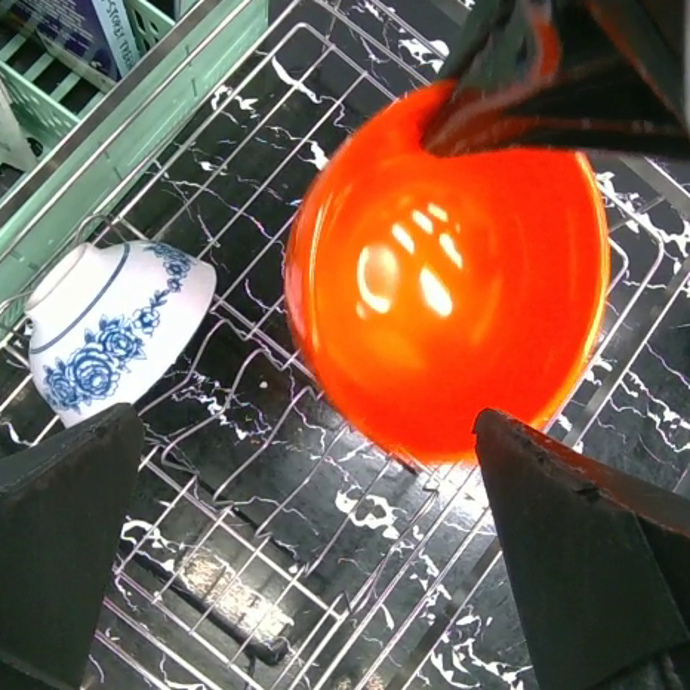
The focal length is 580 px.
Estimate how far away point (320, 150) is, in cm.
42.6
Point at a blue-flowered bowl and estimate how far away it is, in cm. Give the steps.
Position in the image: (116, 327)
Edges: (39, 390), (178, 250)
Size in the image = √((178 - 39)² + (390 - 250)²) = 197 px
Actual size ≈ 9.8 cm
Distance = focal length · actual size / size in the image = 580 · 9.8 / 197 = 28.9 cm
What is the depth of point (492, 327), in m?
0.20
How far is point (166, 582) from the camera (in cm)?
37.9
